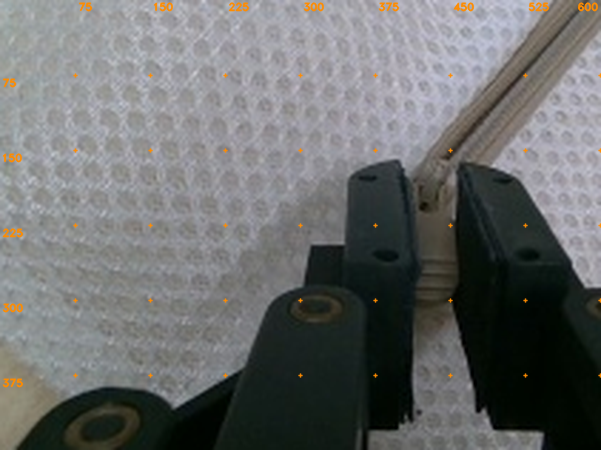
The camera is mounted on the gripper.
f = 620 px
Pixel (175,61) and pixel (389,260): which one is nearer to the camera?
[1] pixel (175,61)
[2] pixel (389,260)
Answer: 2
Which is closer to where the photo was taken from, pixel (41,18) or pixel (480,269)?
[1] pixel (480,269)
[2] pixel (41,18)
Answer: 1
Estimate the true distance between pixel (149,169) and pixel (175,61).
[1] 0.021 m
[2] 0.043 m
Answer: 1
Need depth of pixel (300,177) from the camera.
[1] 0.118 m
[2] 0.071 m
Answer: 1
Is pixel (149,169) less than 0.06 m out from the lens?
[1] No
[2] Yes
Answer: 1
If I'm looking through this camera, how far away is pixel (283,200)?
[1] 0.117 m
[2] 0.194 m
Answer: 1
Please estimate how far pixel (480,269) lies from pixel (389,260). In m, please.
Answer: 0.014 m
